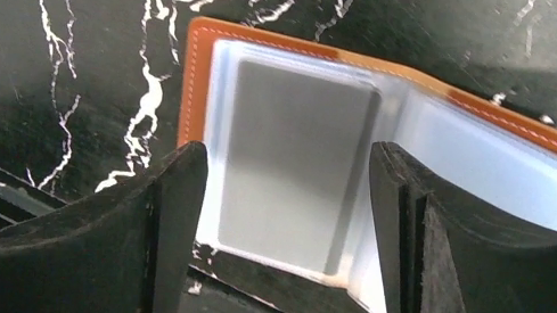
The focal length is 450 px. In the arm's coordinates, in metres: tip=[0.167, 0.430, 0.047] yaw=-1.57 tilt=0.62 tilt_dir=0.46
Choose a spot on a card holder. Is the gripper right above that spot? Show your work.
Card holder: pixel (286, 112)
Where the gripper would land: (309, 121)
Error right in the picture ≈ -0.009 m
Error up in the picture ≈ 0.002 m
Picture right, in the arm's axes = (cos(yaw), sin(yaw)) = (cos(-1.57), sin(-1.57)) = (0.001, -1.000)
Picture up, in the arm's axes = (-sin(yaw), cos(yaw)) = (1.000, 0.001)
Move = error right × picture right + error up × picture up = -0.009 × (0.001, -1.000) + 0.002 × (1.000, 0.001) = (0.002, 0.009) m
Target = tip + move = (0.167, 0.430) + (0.002, 0.009) = (0.169, 0.439) m
Length of the move = √(0.002² + 0.009²) = 0.009 m
Lined up (within 0.02 m)? 0.009 < 0.02, so yes
